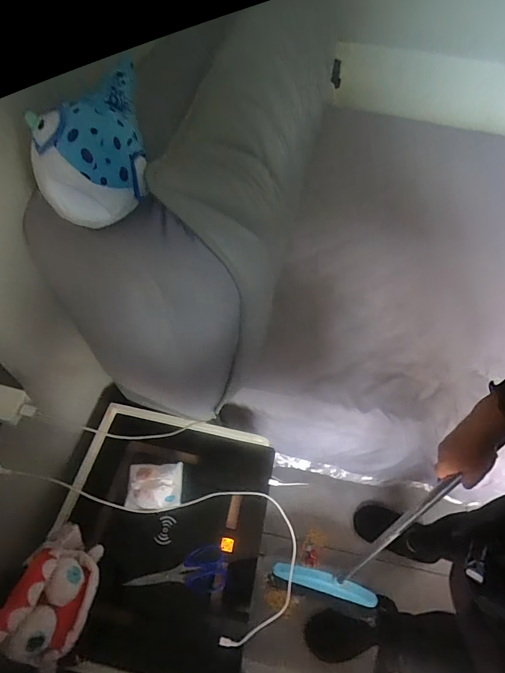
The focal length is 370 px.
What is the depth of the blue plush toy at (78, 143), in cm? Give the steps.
Endpoints: (121, 61), (119, 221)
Physical size ≈ 18.5 cm
Apparent size = √((121 − 119)² + (221 − 61)²) = 160 px
Distance = focal length × physical size / apparent size = 370 × 18.5 / 160 = 42.8 cm
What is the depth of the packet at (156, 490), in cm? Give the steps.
Endpoints: (127, 487), (182, 487)
Physical size ≈ 11.0 cm
Apparent size = 182 − 127 = 55 px
Distance = focal length × physical size / apparent size = 370 × 11.0 / 55 = 74.0 cm
